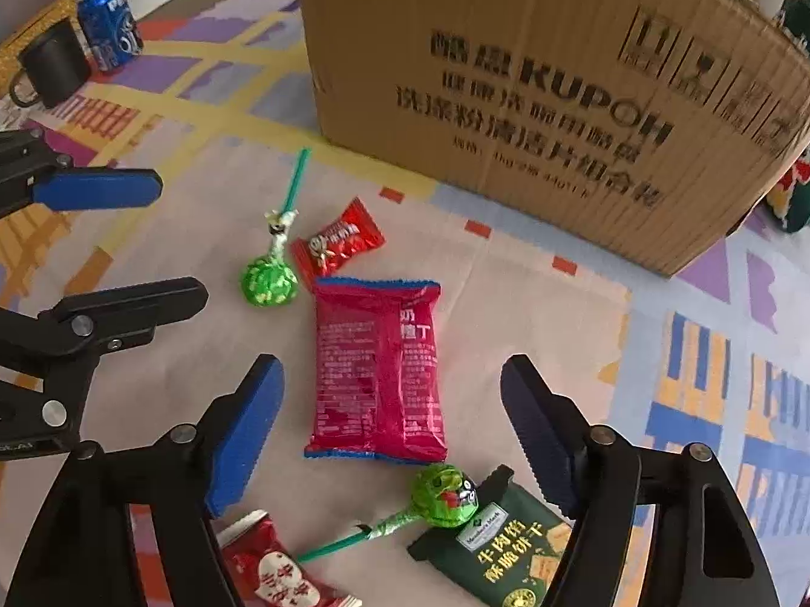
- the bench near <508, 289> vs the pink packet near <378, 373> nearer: pink packet
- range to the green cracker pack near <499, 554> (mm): 106
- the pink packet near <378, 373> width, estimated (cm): 4.8
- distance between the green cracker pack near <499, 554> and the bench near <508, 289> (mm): 123
